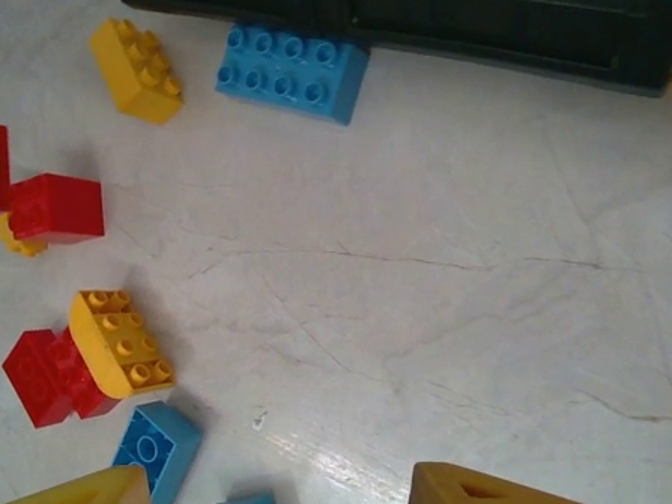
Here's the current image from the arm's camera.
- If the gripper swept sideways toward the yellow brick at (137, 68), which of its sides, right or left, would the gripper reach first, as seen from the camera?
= right
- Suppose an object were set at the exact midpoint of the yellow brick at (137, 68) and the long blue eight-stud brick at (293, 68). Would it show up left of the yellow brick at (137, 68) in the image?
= no
